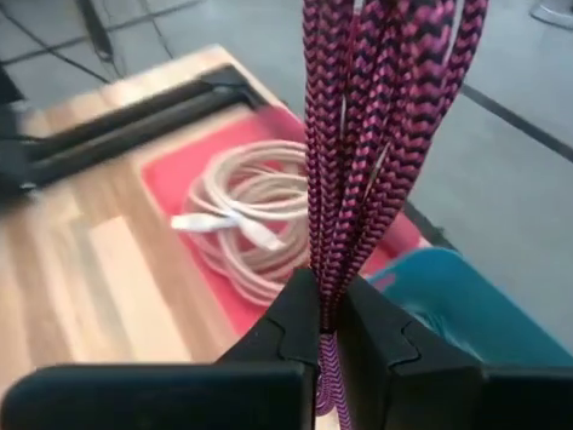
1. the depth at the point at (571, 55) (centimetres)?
222.2 cm, roughly.
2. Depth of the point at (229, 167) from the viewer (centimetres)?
43.6 cm.
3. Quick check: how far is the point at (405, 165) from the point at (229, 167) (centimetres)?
roughly 37.6 cm
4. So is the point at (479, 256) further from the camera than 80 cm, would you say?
Yes
